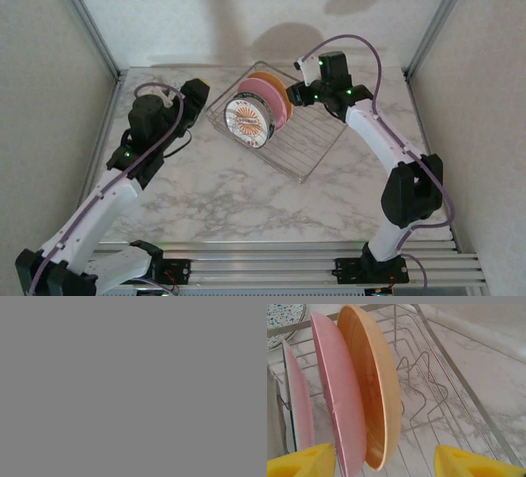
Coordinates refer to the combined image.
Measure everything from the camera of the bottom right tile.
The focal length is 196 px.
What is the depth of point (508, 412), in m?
0.341
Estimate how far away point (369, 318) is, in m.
0.181
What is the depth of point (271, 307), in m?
0.451
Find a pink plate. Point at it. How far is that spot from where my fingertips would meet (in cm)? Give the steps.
Where the fingertips would meet: at (384, 454), depth ≈ 9.3 cm
Pink plate: at (336, 397), depth ≈ 15.1 cm
Ahead = object depth - fingertip depth = 15.1 - 9.3 = 5.8 cm
Right of the fingertips ≈ -3.7 cm
Down from the fingertips ≈ -2.1 cm
Distance = sqrt(ahead^2 + right^2 + down^2) = sqrt(5.8^2 + (-3.7)^2 + (-2.1)^2) = 7.2 cm
